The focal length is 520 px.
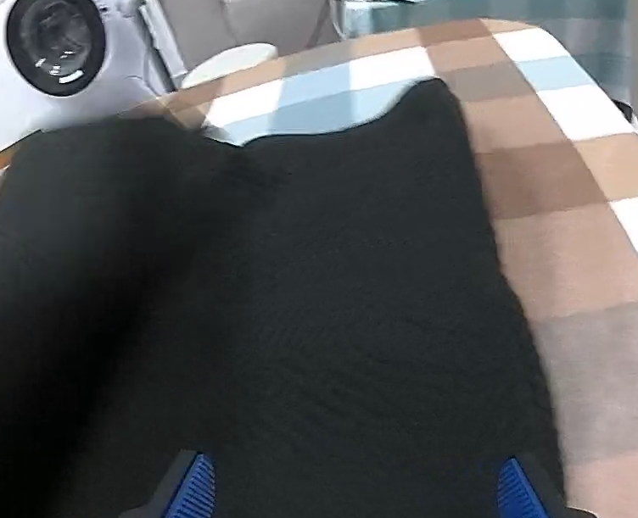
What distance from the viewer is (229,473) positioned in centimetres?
16.5

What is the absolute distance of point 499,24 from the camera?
452 millimetres

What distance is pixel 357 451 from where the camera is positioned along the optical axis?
0.159m

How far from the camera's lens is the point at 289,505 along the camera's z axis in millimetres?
151

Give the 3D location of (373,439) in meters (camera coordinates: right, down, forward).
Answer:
(0.018, 0.058, 0.161)

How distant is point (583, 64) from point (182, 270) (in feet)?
3.225

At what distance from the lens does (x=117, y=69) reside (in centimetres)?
187.5

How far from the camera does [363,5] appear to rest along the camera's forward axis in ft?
3.015

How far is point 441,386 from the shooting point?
16.2 centimetres

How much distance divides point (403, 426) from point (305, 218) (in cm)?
12.0

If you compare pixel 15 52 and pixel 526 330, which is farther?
pixel 15 52

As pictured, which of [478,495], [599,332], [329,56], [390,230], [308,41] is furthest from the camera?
[308,41]

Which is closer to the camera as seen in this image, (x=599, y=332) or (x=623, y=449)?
(x=623, y=449)

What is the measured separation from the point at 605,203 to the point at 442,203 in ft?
0.299

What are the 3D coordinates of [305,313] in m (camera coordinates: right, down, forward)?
(-0.005, 0.021, 0.204)

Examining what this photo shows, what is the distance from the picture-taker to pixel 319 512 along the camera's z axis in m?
0.147

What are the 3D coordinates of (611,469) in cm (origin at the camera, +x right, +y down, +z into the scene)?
(9.8, 6.8, 14.3)

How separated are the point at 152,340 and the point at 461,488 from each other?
142mm

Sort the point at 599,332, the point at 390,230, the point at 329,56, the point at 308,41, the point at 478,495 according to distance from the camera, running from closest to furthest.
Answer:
the point at 478,495, the point at 599,332, the point at 390,230, the point at 329,56, the point at 308,41

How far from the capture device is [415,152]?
250 millimetres

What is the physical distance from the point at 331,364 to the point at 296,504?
5.3cm

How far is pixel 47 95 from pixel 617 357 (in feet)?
7.583

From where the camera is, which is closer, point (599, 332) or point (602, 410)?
point (602, 410)
